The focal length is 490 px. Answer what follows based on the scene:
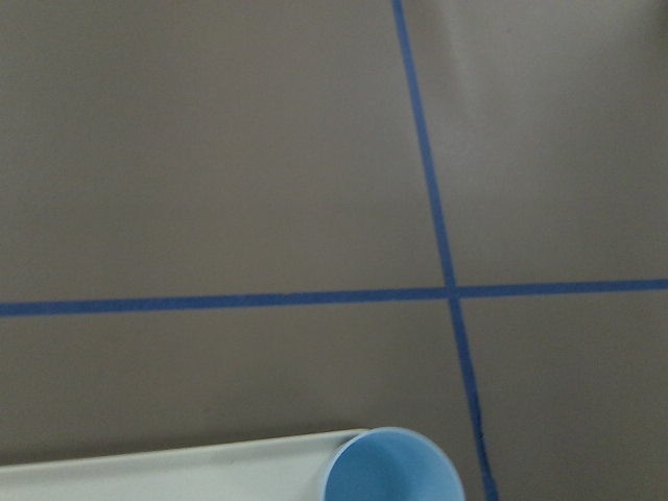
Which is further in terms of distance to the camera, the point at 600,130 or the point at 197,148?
the point at 600,130

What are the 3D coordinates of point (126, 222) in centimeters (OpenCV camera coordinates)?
(-15.4, -2.3, 36.1)

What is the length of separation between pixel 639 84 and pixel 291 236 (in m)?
0.411

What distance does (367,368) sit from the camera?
355 millimetres

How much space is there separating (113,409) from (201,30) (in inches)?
12.74

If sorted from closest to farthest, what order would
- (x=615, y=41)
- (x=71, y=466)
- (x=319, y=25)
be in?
1. (x=71, y=466)
2. (x=319, y=25)
3. (x=615, y=41)

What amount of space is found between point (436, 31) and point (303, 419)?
0.386 m

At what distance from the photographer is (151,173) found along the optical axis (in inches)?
14.87

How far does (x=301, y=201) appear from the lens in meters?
0.392

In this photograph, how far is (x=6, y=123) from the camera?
1.215 ft

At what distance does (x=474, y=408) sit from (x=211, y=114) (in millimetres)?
313

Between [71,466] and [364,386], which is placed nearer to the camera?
[71,466]

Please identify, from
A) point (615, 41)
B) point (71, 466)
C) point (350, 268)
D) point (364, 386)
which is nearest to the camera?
point (71, 466)

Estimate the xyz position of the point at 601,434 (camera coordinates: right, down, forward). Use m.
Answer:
(0.204, 0.139, 0.369)

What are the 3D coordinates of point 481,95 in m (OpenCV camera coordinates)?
(0.141, -0.151, 0.464)

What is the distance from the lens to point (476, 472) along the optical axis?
1.127 ft

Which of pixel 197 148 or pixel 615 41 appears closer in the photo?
pixel 197 148

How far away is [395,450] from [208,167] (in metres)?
0.252

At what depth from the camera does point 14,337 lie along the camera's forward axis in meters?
0.321

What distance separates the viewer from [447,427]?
351mm

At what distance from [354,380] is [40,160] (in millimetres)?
287

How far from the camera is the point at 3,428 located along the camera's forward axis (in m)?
0.302

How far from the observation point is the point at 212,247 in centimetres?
36.6
